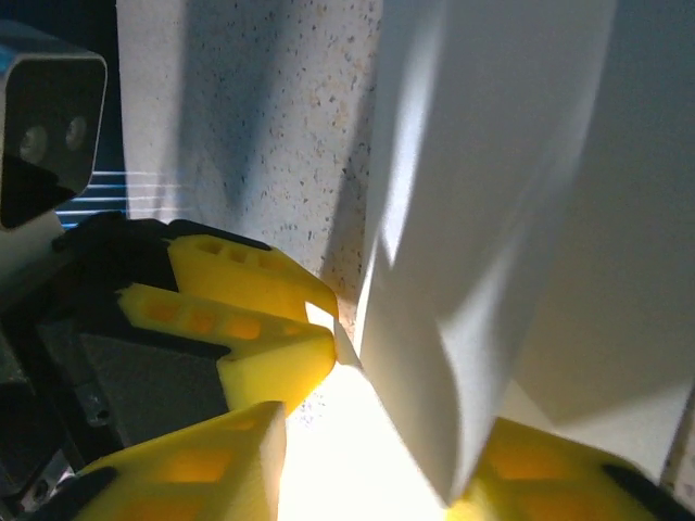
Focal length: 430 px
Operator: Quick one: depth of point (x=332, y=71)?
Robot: 0.151 meters
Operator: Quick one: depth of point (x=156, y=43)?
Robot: 0.349 meters
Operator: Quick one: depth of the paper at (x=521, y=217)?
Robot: 0.096 meters
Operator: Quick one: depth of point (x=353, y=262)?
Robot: 0.153 meters
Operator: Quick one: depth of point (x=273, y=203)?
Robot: 0.201 meters
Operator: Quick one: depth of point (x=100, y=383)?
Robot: 0.110 meters
